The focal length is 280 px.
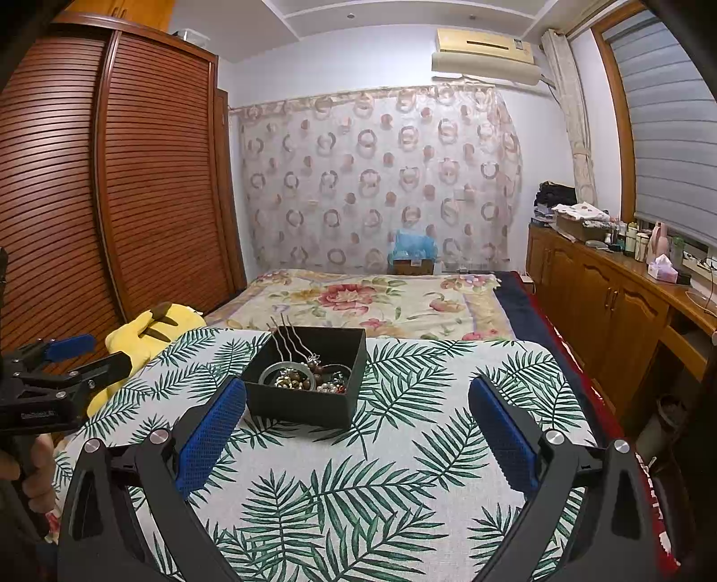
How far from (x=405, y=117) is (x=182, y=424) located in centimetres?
224.9

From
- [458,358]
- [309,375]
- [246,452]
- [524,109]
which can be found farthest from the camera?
[524,109]

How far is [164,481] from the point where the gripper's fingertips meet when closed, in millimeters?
97

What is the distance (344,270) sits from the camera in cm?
230.9

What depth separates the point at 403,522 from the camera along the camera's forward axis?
174 millimetres

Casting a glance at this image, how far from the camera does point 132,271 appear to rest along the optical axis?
0.763 m

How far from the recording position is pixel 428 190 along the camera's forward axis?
1.958m

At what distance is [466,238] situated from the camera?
2017 millimetres

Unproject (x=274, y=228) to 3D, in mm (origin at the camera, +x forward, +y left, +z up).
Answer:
(2252, 712, 634)

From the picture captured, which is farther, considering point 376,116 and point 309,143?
point 309,143

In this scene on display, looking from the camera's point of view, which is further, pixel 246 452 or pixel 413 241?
pixel 413 241

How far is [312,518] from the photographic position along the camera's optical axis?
0.600 ft

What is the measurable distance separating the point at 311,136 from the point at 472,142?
4.130 feet

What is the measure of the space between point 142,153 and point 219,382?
1000 mm

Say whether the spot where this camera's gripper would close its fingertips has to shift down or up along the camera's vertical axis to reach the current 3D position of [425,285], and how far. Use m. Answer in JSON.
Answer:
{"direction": "up", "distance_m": 0.119}

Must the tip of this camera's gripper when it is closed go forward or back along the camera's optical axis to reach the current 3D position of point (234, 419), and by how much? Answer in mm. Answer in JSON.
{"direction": "back", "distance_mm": 29}

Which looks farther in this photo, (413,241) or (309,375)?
(413,241)

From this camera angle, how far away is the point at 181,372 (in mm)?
379

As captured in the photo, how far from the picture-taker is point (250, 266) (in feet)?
7.846

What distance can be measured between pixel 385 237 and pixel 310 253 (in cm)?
64.5

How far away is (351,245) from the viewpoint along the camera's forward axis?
2.216m

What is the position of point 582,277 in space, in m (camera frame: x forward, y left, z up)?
(1.185, -1.289, 0.141)

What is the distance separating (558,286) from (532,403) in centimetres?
165.7

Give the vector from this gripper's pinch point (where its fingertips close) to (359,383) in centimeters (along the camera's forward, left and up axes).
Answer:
(19.7, -0.1, -6.3)

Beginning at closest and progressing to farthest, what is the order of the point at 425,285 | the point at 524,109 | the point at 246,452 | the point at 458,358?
the point at 246,452
the point at 458,358
the point at 425,285
the point at 524,109

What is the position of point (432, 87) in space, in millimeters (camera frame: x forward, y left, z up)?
(1592, -582, 1658)

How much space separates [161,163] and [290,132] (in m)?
1.367
